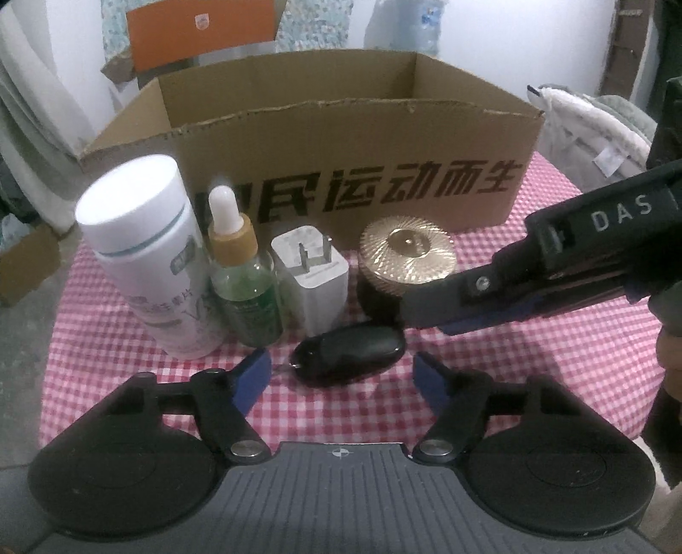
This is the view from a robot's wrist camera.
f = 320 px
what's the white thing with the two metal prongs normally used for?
it plugs into a wall outlet to power or charge devices.

Estimate depth: the point at (x=489, y=38).
Approx. 139 centimeters.

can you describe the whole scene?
a table with a red and white checked cloth holds a white bottle, a green dropper bottle, a white plug adapter, a jar with a gold lid and a shiny black oval object. a brown cardboard box with dark chinese lettering sits behind them, and a black gripper is at the front with another black device coming in from the right. the background has pale walls and some covered items.

Would you say the orange board at (x=200, y=38) is behind the spot at (x=443, y=209), depth-wise, from the camera's view?
Yes.

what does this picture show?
a black gripper reaching toward a few small items lined up in front of a cardboard box on a checked tablecloth.

camera to the point at (x=348, y=353) distance pls
Approx. 16 centimeters.

